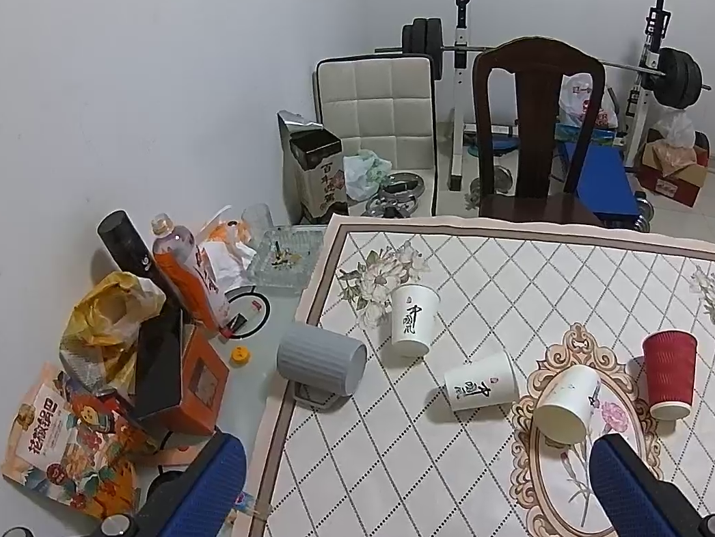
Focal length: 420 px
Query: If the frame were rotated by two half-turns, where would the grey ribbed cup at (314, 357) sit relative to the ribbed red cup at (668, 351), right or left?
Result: Left.
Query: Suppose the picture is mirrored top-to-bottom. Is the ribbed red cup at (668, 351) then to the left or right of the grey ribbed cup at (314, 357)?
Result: Right.
